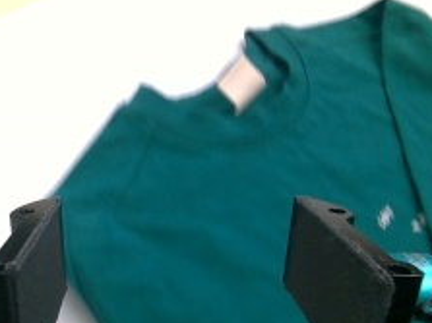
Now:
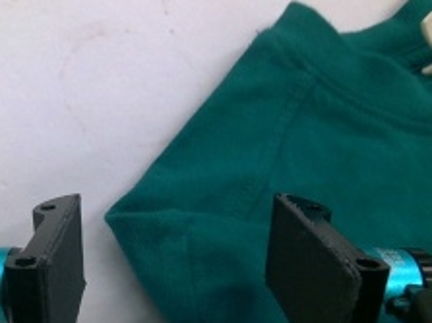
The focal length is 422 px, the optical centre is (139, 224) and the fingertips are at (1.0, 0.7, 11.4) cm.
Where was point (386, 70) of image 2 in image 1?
[202, 117]
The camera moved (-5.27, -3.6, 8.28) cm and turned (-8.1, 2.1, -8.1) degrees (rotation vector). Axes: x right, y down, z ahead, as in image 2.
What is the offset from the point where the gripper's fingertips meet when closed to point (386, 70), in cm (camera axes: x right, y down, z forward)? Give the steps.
Same point in image 1: (202, 117)
Lens distortion: small
Corrected for the turn = (202, 117) rotated by (8.1, -2.1, 8.1) degrees = (208, 61)
Parallax in x = 208 - 386 = -178 px
Pixels from centre = 208 - 139 = 69 px
Depth = (focal length * move right - pixels from centre * move ahead) / parallax = (422 * (-5.27) - 69 * 8.28) / (-178) = (-2223.94 - 571.32) / (-178) = -2795.26 / (-178) = 15.7 cm
Right of the camera = (x - centre x) * depth / focal length = (386 - 139) * 15.7 / 422 = 9.2 cm
Down from the camera = (y - centre y) * depth / focal length = (70 - 224) * 15.7 / 422 = -5.7 cm
Offset = (right, down, depth) - fingertips = (9.2, -5.7, 15.7) - (1.0, 0.7, 11.4) = (8.2, -6.4, 4.3) cm
If I closed now, would that point be between the fingertips? no
